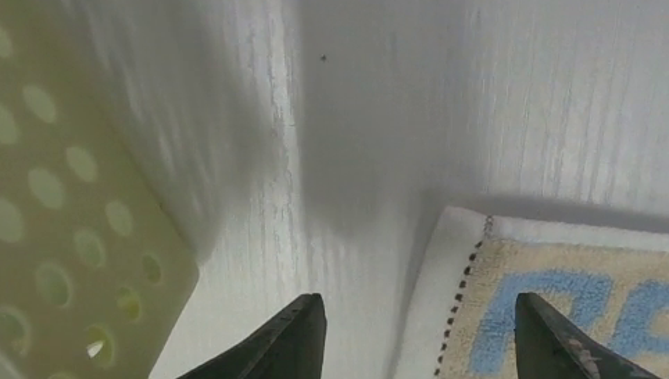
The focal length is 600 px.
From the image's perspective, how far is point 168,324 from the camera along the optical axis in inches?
5.88

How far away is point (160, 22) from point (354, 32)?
4.6 centimetres

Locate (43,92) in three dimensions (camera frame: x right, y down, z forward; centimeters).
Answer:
(-6.2, -2.1, 14.1)

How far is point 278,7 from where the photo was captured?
0.487ft

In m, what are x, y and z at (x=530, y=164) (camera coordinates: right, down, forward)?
(0.052, -0.007, 0.154)

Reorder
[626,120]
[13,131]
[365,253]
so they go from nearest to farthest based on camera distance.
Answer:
[13,131], [626,120], [365,253]

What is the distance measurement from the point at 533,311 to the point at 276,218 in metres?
0.08

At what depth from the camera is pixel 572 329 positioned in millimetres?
106

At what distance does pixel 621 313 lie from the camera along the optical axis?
0.17m

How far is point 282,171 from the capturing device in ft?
0.54

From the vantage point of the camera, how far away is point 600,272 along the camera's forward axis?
164 mm

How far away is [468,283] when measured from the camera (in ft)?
0.56

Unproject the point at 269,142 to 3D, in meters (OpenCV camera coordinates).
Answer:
(-0.016, -0.012, 0.162)

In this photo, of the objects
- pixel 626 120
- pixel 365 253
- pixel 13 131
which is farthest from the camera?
pixel 365 253

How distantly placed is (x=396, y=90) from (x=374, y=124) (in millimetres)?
10

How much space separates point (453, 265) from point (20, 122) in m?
0.11

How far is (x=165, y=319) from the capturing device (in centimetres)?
14.9

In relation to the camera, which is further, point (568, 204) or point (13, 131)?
point (568, 204)

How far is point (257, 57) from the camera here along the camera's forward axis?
154 millimetres

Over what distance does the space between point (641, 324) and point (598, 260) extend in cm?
2.8

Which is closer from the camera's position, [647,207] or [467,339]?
[647,207]
